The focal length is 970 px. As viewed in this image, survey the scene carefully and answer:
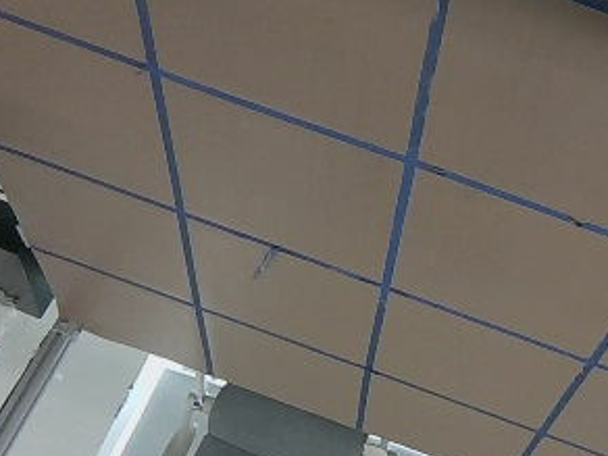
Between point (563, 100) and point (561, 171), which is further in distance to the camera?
point (561, 171)

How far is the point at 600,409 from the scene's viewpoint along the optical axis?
1.098 meters

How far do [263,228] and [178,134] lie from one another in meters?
0.149

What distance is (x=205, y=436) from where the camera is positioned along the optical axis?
244.2cm

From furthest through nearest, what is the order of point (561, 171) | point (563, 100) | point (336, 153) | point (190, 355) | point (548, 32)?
point (190, 355) > point (336, 153) > point (561, 171) > point (563, 100) > point (548, 32)

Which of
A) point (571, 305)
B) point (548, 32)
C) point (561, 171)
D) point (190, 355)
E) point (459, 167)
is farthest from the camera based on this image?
point (190, 355)

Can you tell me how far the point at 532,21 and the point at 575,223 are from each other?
231 millimetres

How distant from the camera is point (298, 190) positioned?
960 millimetres

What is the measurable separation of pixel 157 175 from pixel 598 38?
540 mm

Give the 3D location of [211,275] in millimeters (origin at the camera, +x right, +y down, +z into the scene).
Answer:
(-111, 59, 1200)

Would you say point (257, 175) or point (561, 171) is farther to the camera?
point (257, 175)

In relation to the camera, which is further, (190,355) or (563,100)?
(190,355)

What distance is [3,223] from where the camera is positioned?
1442 millimetres

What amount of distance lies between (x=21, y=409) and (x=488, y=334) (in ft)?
2.468

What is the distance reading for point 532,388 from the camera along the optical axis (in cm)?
112.2

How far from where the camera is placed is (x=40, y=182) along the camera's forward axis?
116.5 centimetres

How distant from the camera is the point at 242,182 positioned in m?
0.986

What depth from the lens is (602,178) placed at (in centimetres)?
75.9

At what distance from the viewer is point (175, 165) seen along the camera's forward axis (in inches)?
40.03

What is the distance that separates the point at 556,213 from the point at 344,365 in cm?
52.6

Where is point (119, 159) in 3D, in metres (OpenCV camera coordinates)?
(-0.189, -0.070, 1.049)

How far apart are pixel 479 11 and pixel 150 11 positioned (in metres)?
0.286

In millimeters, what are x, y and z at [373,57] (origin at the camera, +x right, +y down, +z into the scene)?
(54, -131, 753)
